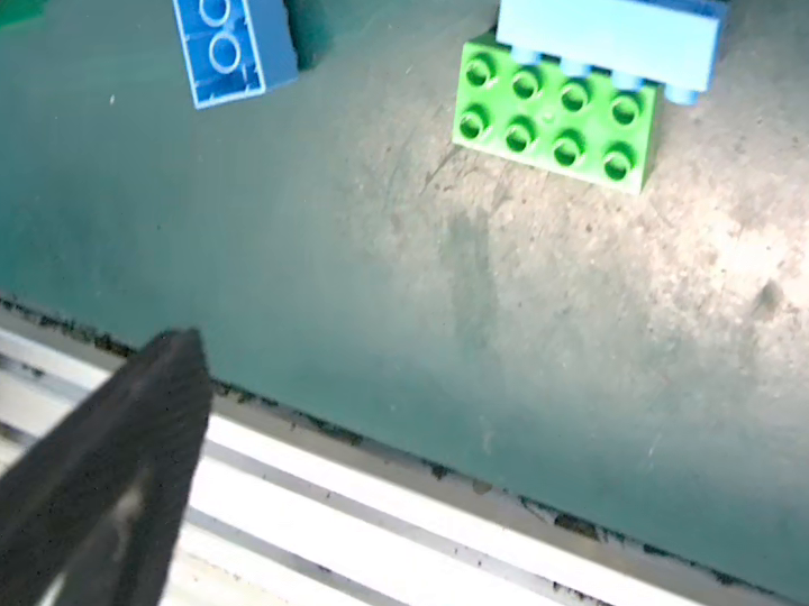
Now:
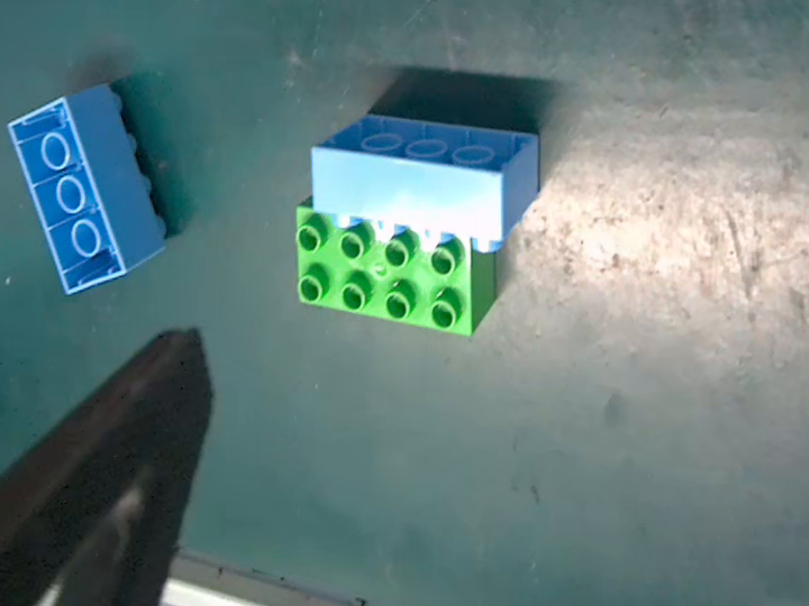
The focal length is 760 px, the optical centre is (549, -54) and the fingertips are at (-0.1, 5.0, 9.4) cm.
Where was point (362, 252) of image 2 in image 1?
[535, 95]
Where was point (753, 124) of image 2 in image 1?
out of view
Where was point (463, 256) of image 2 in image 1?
[645, 110]
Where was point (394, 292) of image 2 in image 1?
[563, 140]
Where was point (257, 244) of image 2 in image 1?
[399, 86]
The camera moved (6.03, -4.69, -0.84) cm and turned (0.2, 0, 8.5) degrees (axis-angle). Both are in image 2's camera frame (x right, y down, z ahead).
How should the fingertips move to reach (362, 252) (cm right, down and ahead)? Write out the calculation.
In image 1: (535, 95)
Lens distortion: small
Corrected for the turn = (535, 95) rotated by (-0.2, 0, -8.5) degrees = (557, 98)
Parallax in x = 557 - 362 = 195 px
Pixels from centre = 557 - 549 = 8 px
Depth = (focal length × move right - pixels from centre × move ahead) / parallax = (760 × 6.03 - 8 × (-0.84)) / 195 = (4582.8 - (-6.72)) / 195 = 4589.52 / 195 = 23.5 cm
Right of the camera ≈ -5.8 cm
Down from the camera ≈ 8.9 cm
From the fingertips = (right, down, depth) - fingertips = (-5.8, 8.9, 23.5) - (-0.1, 5.0, 9.4) = (-5.7, 3.9, 14.1) cm
Is that point where the fingertips would close? no
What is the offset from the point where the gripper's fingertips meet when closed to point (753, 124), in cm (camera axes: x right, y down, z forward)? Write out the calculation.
In image 1: out of view, so can't triangulate
Depth by eye ≈ 22.0 cm
Right of the camera ≈ 5.9 cm
Down from the camera ≈ 4.8 cm
From the fingertips = (right, down, depth) - fingertips = (5.9, 4.8, 22.0) - (-0.1, 5.0, 9.4) = (6.0, -0.2, 12.6) cm
Is that point where the fingertips would close? no
